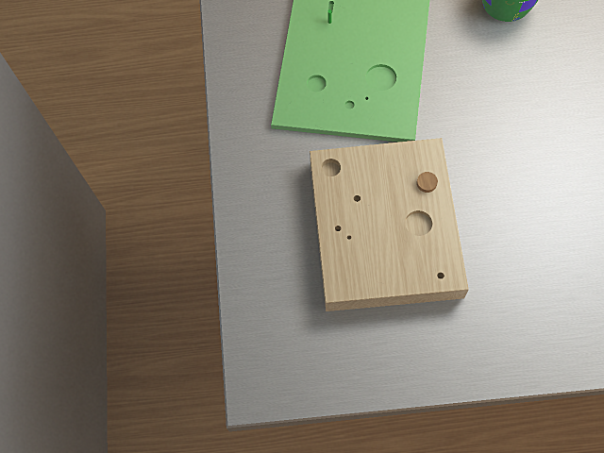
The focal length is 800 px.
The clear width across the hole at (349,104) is 0.4 inches.
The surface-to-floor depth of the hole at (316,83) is 0.2 inches.
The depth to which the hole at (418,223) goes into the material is 0.3 inches.
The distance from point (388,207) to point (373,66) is 7.7 inches.
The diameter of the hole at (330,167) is 0.9 inches.
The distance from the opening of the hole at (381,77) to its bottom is 0.2 inches.
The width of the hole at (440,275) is 0.3 inches.
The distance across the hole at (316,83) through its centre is 0.9 inches.
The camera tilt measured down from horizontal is 68 degrees.
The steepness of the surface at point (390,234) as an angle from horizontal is 0 degrees.
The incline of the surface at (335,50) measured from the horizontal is 0 degrees.
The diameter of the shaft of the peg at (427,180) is 0.9 inches.
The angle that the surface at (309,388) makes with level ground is 0 degrees.
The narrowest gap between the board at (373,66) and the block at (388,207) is 0.5 inches.
